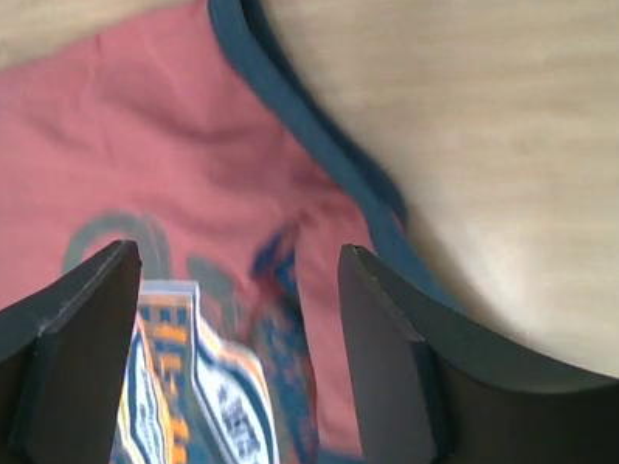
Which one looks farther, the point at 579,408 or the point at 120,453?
the point at 120,453

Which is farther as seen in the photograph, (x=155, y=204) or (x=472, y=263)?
(x=155, y=204)

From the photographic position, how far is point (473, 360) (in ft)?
0.263

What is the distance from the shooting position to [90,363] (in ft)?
0.329

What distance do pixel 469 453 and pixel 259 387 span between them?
27.4 cm

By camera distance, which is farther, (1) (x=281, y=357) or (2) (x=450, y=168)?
(1) (x=281, y=357)

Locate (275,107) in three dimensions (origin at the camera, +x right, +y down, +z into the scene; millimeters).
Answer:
(-17, -60, 291)

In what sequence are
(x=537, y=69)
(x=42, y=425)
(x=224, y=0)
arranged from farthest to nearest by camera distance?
(x=224, y=0)
(x=537, y=69)
(x=42, y=425)

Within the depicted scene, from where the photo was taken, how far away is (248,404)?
33.3 centimetres

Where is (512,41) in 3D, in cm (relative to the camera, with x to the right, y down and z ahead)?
(8.6, -8.1, 26.1)

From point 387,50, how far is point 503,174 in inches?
2.99

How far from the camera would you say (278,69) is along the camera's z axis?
0.292m

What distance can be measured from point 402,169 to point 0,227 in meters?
0.270

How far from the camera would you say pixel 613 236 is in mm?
264

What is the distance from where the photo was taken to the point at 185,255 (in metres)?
0.340

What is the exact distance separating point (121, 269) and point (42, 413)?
49 mm

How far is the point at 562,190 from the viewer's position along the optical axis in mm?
267

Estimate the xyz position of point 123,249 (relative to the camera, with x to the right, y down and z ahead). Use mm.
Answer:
(-41, 4, 132)

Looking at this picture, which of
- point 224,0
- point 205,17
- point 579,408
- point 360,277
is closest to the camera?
point 579,408

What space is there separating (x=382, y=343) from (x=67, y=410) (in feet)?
0.162

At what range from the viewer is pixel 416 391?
8.2 centimetres

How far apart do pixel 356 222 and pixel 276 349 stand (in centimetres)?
8.0

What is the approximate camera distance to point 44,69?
350 millimetres
